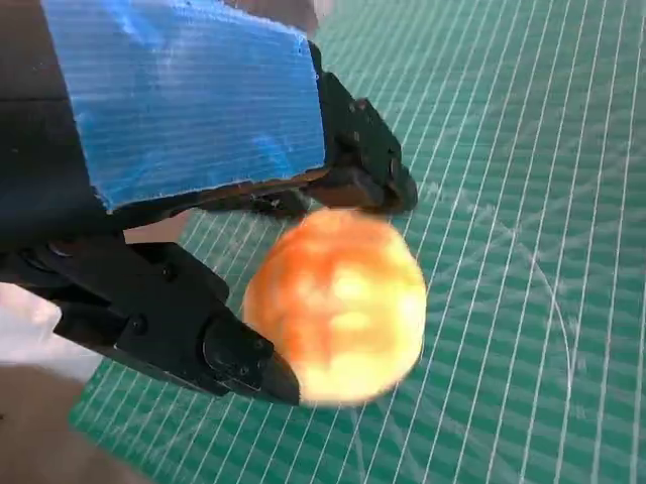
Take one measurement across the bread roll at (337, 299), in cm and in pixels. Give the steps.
Real size ~ 7.4 cm
Edge pixels: (288, 230), (397, 384)
Size in pixels = sqrt((397 - 288)**2 + (384 - 230)**2) = 189 px
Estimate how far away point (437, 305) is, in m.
0.170
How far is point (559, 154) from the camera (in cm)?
18.8
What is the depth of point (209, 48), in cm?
6.4
